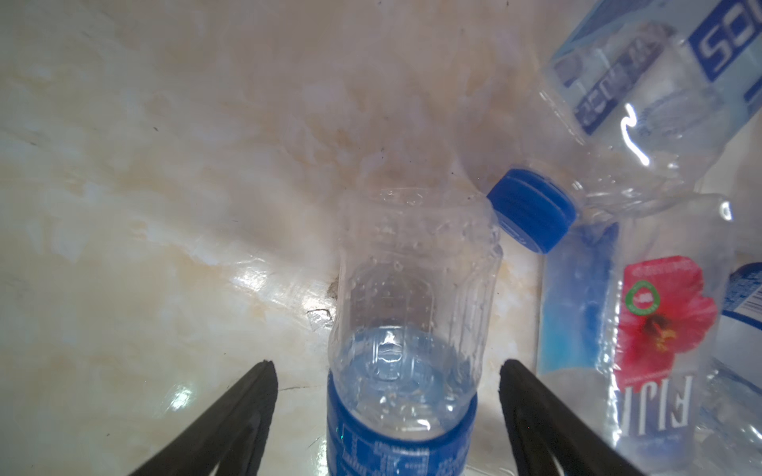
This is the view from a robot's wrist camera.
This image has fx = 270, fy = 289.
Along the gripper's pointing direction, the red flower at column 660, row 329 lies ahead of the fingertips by 1.2 centimeters.
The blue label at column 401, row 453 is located 2.2 centimeters from the end effector's fingertips.
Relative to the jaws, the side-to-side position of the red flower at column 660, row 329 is 10.7 centimeters right.
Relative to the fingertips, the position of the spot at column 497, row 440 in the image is lower.
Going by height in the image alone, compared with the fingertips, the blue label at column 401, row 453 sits lower.
